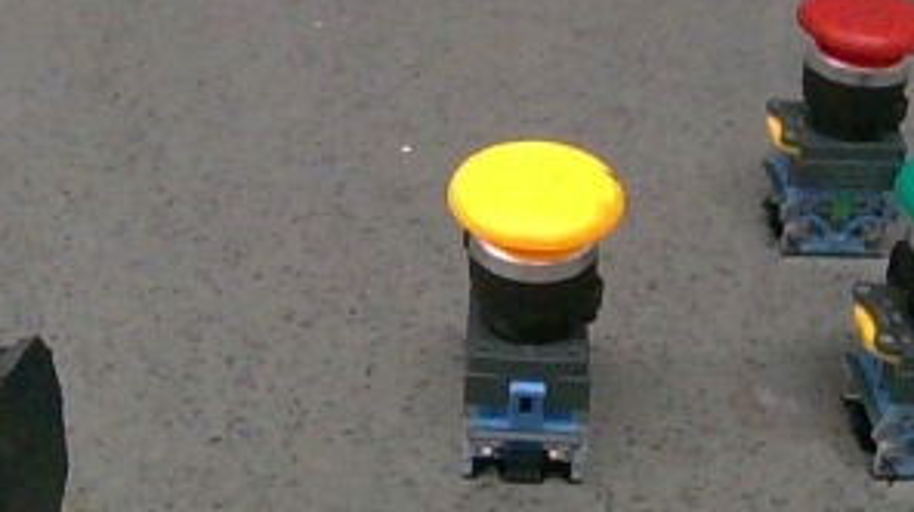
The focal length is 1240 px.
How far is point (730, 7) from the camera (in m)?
0.54
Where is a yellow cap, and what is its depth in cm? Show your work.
Location: (532, 198)
Edge pixels: (449, 200), (622, 200)
Apparent size = 622 − 449 = 173 px
Actual size ≈ 3.8 cm
Depth = focal length × actual size / apparent size = 1240 × 3.8 / 173 = 27.2 cm
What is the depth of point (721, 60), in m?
0.50
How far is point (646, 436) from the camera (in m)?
0.31
